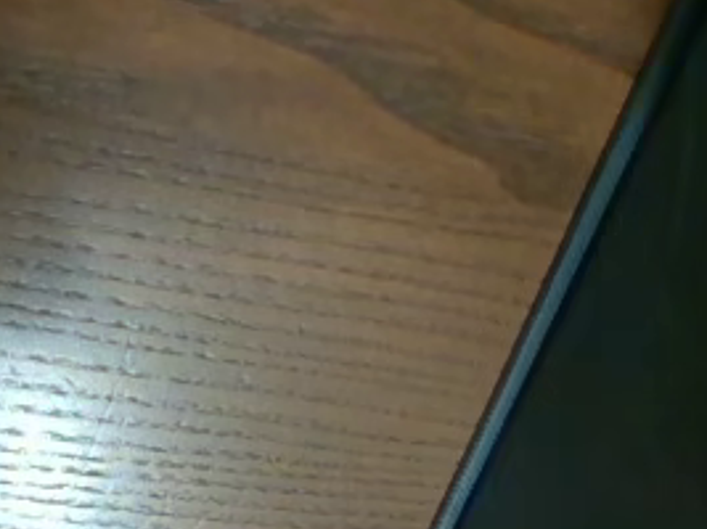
- Pixel 231,400 — depth? A rough figure will do. Write numbers in words.
- Five inches.
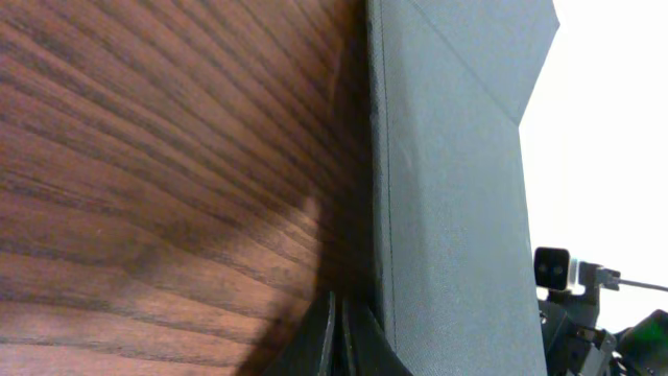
- Pixel 133,101 — depth? A rough figure will do. Write numbers in words.
- Three inches.
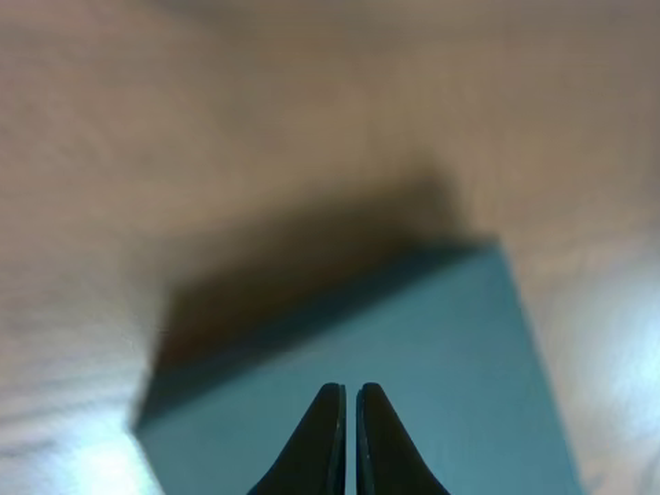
- Pixel 556,348 — depth? A rough figure will do. Write numbers in words.
- Fourteen inches.
